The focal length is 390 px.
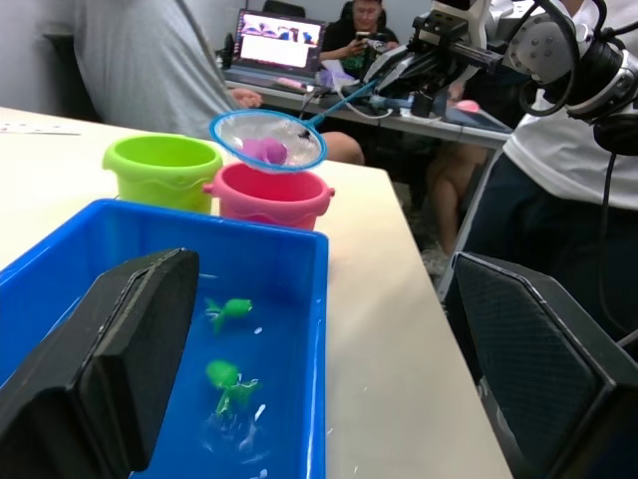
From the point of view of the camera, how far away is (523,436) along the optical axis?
7.1 centimetres

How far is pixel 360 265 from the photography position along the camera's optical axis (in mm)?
446

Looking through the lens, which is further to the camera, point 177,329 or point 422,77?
point 422,77

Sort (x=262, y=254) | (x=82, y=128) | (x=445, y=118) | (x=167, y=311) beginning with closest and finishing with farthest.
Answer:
(x=167, y=311) → (x=262, y=254) → (x=82, y=128) → (x=445, y=118)

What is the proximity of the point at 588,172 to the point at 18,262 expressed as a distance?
702mm

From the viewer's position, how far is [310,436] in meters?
0.179

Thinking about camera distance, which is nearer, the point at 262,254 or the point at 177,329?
the point at 177,329

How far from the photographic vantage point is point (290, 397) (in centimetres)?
25.7

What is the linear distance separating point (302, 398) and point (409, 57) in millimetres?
320

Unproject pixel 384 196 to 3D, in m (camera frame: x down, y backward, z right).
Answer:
(-0.072, -0.660, 0.114)

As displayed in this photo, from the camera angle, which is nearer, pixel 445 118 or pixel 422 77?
pixel 422 77

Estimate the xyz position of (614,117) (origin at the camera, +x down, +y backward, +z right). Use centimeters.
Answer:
(-10.8, -34.2, 26.4)

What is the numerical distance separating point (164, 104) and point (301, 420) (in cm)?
90.9

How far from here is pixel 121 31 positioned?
33.84 inches

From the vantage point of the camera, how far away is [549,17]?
12.89 inches

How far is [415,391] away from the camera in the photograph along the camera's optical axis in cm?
30.1

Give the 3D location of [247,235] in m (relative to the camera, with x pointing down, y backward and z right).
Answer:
(-0.004, -0.320, -0.055)

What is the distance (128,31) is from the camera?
2.817 ft

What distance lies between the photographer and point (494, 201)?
2.531ft

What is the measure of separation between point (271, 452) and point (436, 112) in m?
1.277

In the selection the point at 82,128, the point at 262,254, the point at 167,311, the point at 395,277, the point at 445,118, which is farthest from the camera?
the point at 445,118

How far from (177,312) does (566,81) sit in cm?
40.2

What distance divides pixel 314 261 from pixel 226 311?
3.45 inches
